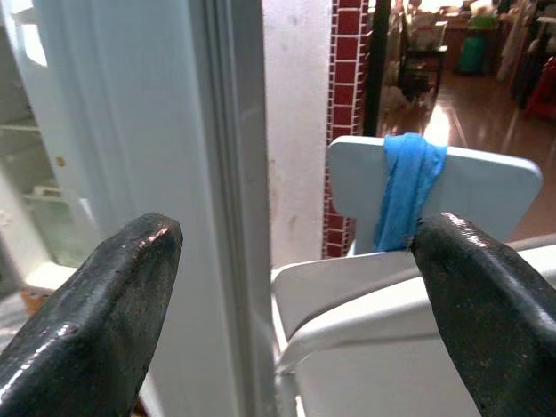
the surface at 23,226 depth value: 0.95 metres
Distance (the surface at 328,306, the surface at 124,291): 0.21 metres
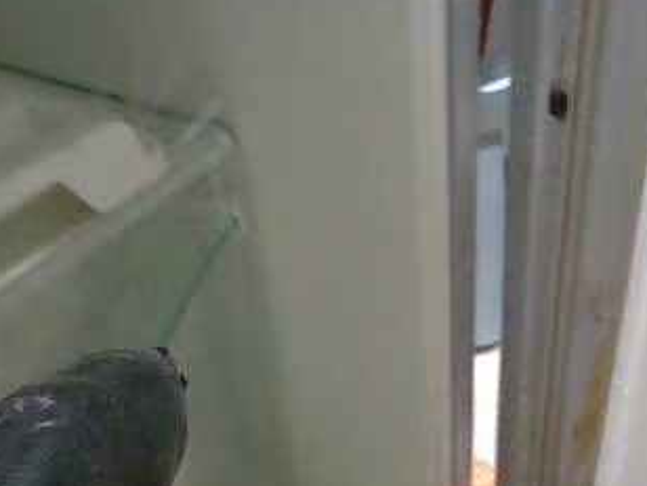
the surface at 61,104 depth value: 0.29 metres
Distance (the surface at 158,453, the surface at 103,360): 0.01 metres
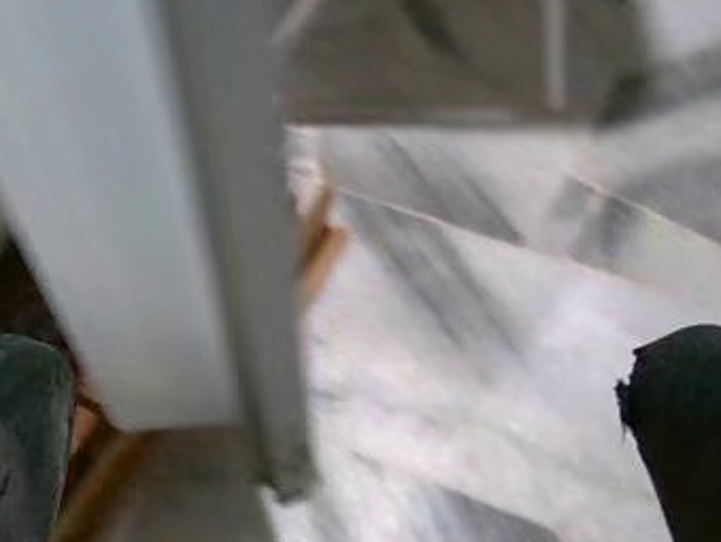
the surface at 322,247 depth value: 1.04 metres
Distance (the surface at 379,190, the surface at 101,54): 0.80 metres
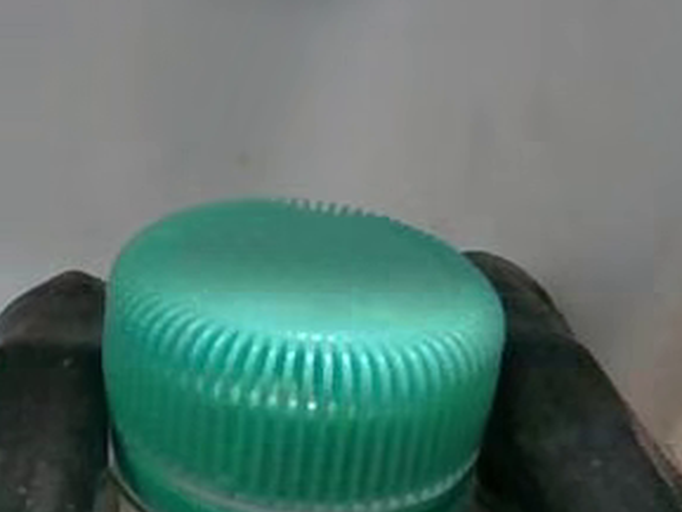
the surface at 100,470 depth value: 0.06 metres
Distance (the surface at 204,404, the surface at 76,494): 0.01 metres
